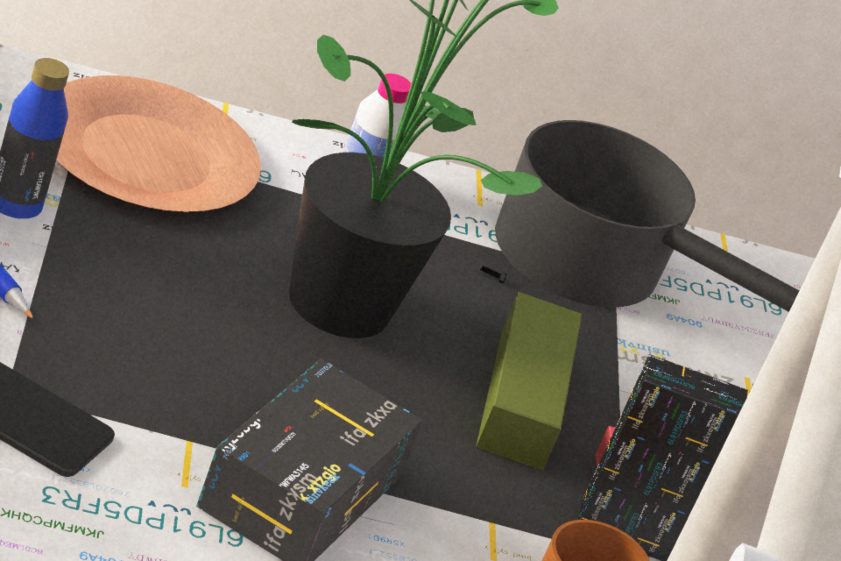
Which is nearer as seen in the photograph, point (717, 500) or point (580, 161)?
point (717, 500)

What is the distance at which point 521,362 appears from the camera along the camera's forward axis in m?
2.278

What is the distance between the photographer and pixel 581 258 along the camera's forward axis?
2.442 m

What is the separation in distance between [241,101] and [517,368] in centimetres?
69.1

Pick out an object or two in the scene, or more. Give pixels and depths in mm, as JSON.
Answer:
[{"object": "plate", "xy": [155, 145], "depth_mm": 2455}, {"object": "box", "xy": [308, 464], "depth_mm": 2055}]

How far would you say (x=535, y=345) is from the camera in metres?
2.304

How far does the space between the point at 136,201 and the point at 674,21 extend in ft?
2.321

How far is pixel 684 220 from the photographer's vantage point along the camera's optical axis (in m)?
2.459

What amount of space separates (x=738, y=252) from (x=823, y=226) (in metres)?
0.337

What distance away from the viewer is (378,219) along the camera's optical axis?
2258mm

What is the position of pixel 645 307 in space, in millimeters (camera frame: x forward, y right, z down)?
(2500, 212, 25)

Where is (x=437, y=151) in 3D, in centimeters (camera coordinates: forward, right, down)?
(288.1, 1.9, -14.0)

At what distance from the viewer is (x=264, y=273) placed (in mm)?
2352

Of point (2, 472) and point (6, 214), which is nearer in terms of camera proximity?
point (2, 472)

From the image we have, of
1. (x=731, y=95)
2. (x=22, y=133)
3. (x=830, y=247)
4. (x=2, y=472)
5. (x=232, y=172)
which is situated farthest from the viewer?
(x=731, y=95)

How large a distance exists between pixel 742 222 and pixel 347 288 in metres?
0.788

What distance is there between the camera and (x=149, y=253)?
2323 mm

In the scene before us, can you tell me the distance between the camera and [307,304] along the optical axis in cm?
230.5
